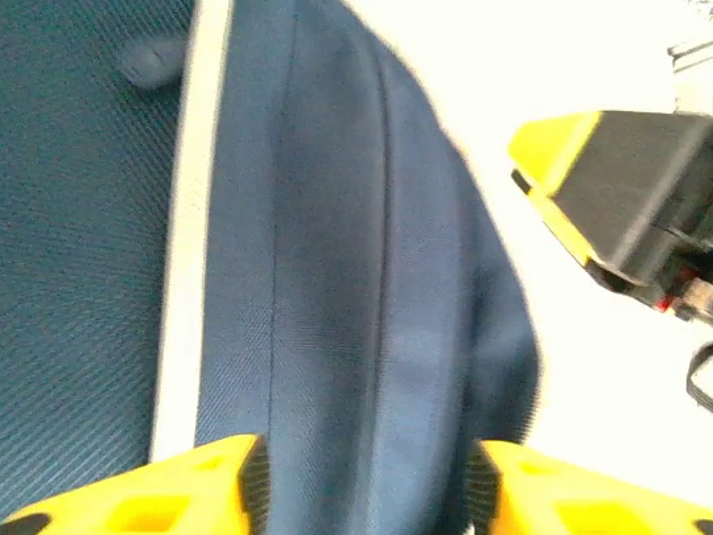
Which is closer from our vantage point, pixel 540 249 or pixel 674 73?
pixel 540 249

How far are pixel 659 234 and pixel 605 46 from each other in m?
0.496

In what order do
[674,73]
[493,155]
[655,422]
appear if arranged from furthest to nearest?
[674,73] → [655,422] → [493,155]

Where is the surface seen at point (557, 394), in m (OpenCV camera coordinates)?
(0.185, 0.116, 0.470)

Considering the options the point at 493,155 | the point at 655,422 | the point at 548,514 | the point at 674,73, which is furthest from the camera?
the point at 674,73

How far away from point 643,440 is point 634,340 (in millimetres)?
107

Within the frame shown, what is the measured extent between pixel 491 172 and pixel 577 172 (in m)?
0.264

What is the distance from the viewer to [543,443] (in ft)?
1.483

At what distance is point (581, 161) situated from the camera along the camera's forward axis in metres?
0.188

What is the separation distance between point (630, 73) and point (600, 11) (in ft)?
0.268

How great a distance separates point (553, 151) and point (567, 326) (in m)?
0.334

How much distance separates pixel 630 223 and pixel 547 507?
0.471 ft

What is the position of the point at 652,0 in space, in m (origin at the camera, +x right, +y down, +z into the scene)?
(0.353, -0.317, 0.609)

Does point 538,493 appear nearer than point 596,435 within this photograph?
Yes

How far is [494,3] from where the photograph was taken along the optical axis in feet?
1.544

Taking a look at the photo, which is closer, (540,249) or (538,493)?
(538,493)

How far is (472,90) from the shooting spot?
17.40 inches

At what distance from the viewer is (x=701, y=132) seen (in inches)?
6.74

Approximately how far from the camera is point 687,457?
0.597 m

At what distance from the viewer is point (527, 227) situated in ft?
1.529

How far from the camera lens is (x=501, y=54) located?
469 mm

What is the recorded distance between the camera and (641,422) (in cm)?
54.7

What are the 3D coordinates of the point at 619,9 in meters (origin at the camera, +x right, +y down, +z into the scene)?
(0.311, -0.304, 0.606)
